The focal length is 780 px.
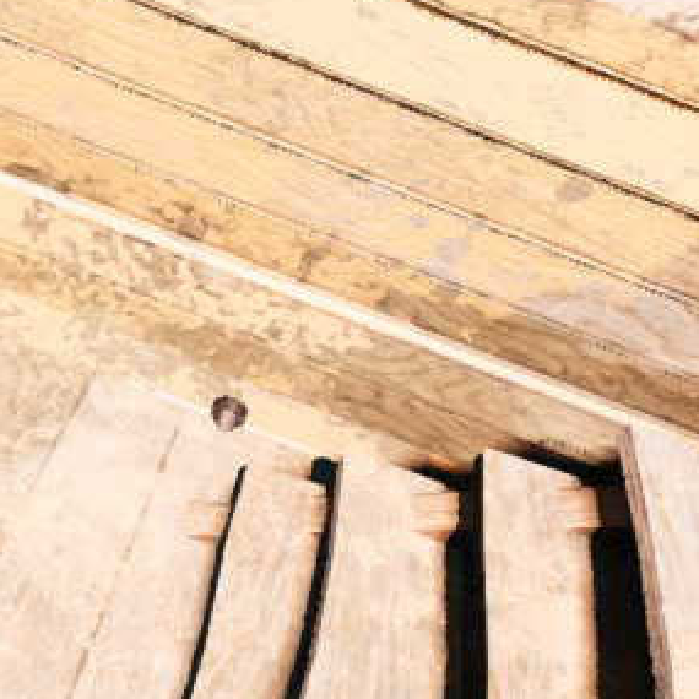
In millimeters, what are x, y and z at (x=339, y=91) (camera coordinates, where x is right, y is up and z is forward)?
(-28, 564, 1677)

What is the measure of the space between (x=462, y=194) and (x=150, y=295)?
3.12ft

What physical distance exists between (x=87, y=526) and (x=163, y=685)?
455 millimetres

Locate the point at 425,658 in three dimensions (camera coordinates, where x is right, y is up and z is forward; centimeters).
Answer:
(15, -66, 182)

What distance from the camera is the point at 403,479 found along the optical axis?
2089 mm

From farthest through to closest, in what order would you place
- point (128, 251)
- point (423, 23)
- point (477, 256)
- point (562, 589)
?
point (128, 251), point (477, 256), point (562, 589), point (423, 23)

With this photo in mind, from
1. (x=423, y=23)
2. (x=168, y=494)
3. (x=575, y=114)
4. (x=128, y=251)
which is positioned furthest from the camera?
(x=168, y=494)

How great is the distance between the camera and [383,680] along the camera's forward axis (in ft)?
5.75

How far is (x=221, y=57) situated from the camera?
164cm

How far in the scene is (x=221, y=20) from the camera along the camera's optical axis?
1568mm

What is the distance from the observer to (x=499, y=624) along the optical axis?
1.68 m

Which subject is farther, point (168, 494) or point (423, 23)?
point (168, 494)

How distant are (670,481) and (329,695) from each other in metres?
0.83

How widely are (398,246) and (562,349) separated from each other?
53 cm

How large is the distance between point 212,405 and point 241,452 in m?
0.18

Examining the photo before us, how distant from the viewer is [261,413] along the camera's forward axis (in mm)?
2534

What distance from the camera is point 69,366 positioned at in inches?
94.8

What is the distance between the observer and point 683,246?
1.86m

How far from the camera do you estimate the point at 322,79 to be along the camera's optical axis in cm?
166

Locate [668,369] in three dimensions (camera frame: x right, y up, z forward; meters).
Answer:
(0.78, -0.04, 2.12)

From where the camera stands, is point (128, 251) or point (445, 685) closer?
point (445, 685)

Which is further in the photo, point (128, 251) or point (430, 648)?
point (128, 251)

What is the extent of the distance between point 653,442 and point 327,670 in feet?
2.78
